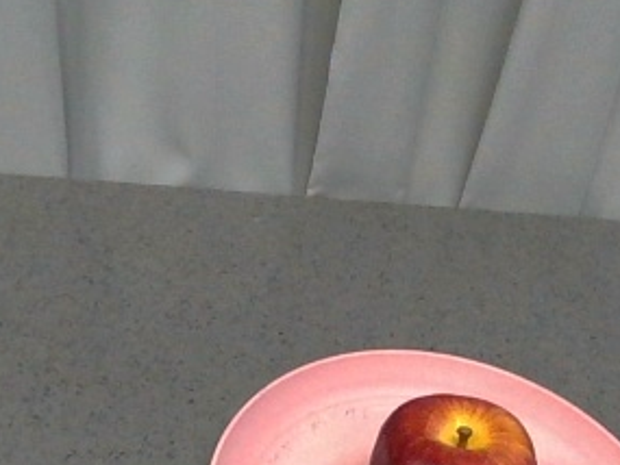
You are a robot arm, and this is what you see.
Operator: The point at [253, 287] and the point at [207, 429]: which of them is farther from the lens? Use a full sentence.
Robot: When the point at [253, 287] and the point at [207, 429] are compared by camera distance, the farther is the point at [253, 287].
Operator: Looking at this photo, what's the depth of the point at [503, 333]? Roughly is fine. Use a full sentence.
Robot: The camera depth at the point at [503, 333] is 60 centimeters.
Operator: Find the distance between the point at [501, 46] and the camera. Roughly is fine. Use a full sentence.
Robot: The image puts the point at [501, 46] at a depth of 68 centimeters.
